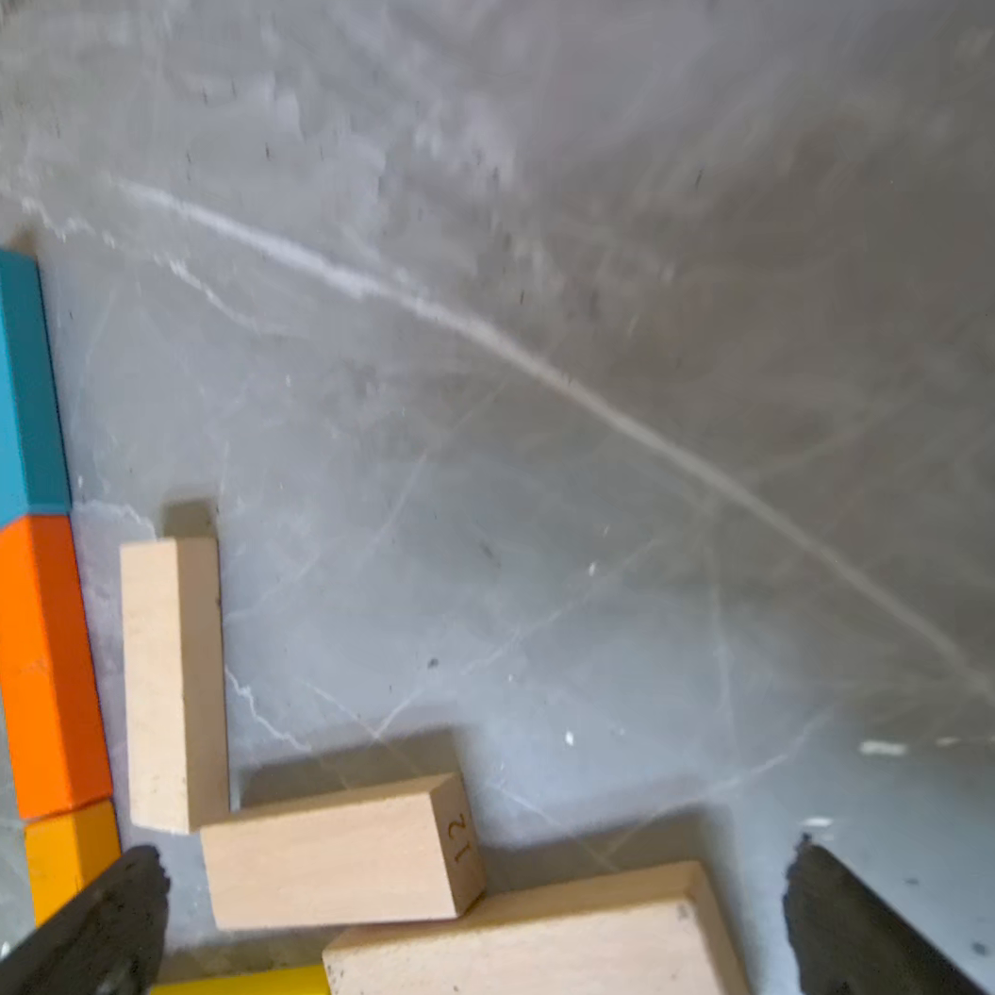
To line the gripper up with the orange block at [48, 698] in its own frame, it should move 0.13 meters left and 0.05 meters down.
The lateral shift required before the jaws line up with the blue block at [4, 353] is 0.16 meters left.
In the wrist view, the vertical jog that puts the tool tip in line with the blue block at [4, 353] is 0.04 meters up.
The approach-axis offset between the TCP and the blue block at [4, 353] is 0.16 meters.
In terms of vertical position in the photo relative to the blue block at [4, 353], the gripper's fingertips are further down.
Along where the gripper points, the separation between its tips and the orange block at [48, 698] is 0.10 meters.
